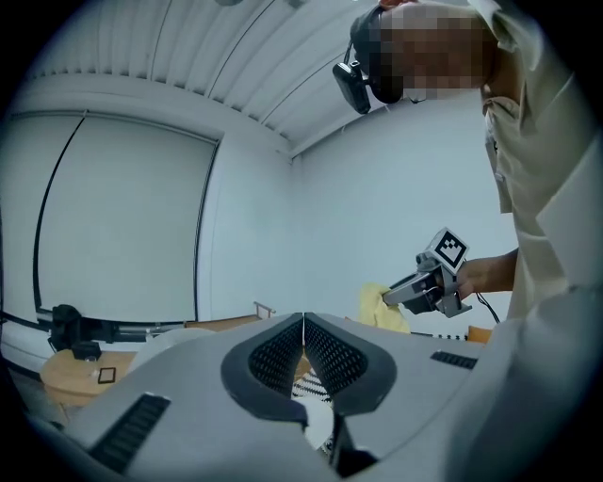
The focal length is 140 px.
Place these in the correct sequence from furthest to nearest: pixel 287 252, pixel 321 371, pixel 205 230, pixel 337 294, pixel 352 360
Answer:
pixel 287 252, pixel 337 294, pixel 205 230, pixel 321 371, pixel 352 360

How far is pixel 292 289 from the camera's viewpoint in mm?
1790

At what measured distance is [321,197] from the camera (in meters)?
1.63

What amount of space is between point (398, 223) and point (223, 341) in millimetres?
1355

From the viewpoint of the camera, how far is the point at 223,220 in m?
1.27

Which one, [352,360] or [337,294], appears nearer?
[352,360]

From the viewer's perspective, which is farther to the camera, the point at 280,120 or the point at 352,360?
the point at 280,120

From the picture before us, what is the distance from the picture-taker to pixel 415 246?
0.98 meters

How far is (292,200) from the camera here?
1.86 metres

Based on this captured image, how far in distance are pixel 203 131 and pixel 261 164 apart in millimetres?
797

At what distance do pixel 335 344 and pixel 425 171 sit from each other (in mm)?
1495

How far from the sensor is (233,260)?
1318mm

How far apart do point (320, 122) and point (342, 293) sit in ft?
7.14

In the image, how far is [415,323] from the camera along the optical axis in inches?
34.36

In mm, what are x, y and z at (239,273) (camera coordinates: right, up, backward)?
(-626, -337, -1355)

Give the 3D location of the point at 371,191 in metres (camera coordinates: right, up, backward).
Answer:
(0.673, 0.470, -1.249)

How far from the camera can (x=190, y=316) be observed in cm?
111.3

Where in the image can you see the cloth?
(380, 308)
